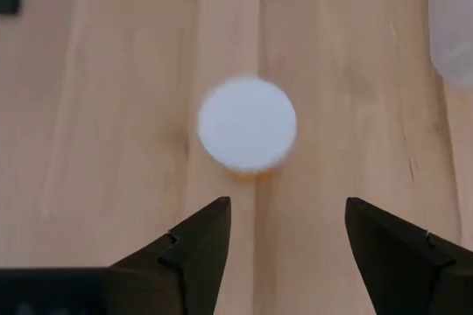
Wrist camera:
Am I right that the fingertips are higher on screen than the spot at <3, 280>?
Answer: yes
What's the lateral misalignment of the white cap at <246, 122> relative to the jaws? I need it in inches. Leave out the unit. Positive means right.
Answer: -0.7
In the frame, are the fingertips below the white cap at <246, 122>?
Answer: yes
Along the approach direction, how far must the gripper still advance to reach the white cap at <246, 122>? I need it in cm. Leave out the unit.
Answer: 2.1
